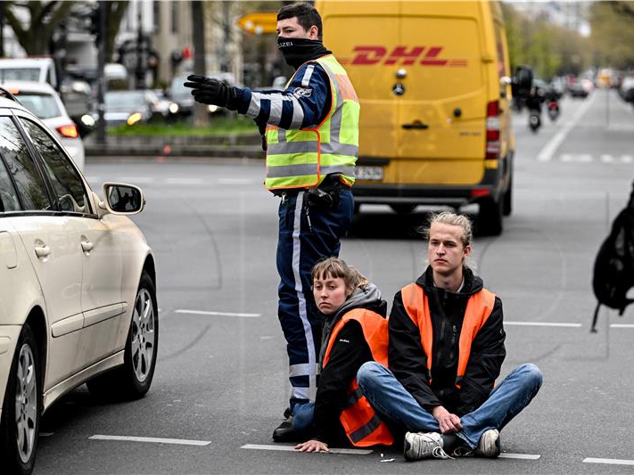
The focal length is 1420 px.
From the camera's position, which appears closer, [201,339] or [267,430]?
[267,430]

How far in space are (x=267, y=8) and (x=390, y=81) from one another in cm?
6206

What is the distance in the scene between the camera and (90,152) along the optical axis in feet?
105

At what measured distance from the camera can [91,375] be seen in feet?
21.7

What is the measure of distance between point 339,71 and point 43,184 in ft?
4.77

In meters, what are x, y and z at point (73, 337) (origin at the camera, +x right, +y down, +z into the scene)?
(-1.06, 0.44, 6.24)

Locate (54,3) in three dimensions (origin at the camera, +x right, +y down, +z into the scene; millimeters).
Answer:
(-9022, -8071, 49080)

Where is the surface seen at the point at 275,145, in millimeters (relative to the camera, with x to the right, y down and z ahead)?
(-190, -425, 6591)

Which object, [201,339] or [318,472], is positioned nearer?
[318,472]

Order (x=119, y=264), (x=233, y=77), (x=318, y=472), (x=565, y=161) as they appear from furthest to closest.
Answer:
(x=233, y=77)
(x=565, y=161)
(x=119, y=264)
(x=318, y=472)

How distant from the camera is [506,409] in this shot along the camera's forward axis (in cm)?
603

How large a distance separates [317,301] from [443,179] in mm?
9314

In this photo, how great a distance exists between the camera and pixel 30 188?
238 inches

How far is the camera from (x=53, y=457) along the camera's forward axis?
610cm

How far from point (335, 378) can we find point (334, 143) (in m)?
1.10

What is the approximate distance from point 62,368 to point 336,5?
31.9 feet

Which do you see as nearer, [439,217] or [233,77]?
[439,217]

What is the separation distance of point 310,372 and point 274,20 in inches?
973

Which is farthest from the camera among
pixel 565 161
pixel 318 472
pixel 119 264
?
pixel 565 161

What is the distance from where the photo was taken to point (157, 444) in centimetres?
637

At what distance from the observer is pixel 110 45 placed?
171 feet

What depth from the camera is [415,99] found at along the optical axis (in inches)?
607

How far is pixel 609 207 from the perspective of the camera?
20.5 m
